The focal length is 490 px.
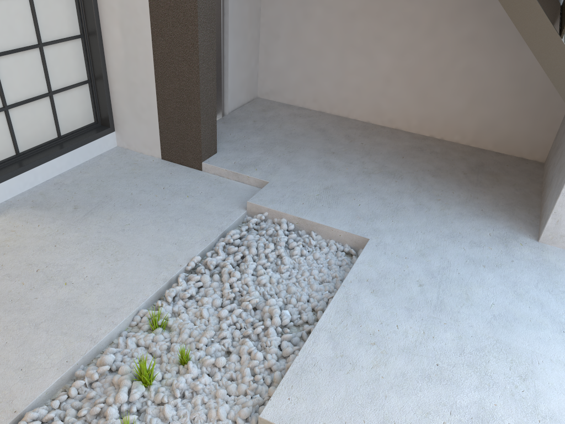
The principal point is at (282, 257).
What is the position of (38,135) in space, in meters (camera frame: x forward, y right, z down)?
(2.80, -1.41, -0.70)

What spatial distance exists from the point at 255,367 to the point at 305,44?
9.16ft

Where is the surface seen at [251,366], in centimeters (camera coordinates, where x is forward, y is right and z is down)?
(180, -12, 40)

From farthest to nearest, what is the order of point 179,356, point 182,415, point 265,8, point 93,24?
point 265,8
point 93,24
point 179,356
point 182,415

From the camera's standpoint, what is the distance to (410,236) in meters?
2.50

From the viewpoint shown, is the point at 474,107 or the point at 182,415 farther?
the point at 474,107

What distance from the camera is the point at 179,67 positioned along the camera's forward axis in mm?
2743

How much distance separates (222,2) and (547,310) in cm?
276

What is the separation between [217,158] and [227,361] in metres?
1.63

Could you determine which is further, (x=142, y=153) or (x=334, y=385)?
(x=142, y=153)

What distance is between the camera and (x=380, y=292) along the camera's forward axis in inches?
83.2

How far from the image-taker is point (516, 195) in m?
2.96

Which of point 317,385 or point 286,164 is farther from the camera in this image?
point 286,164

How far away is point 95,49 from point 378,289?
2.19 meters

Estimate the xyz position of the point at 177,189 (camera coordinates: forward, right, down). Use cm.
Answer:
(285, -61, -40)

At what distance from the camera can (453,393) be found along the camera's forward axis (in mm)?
1692

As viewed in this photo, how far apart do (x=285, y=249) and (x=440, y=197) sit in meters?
1.05

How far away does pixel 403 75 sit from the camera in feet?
11.5

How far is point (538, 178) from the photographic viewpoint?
3.18m

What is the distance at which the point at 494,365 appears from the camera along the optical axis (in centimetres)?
181

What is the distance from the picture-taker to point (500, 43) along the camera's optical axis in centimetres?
315

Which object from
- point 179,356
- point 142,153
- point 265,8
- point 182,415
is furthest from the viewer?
point 265,8

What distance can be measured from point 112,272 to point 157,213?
54 cm
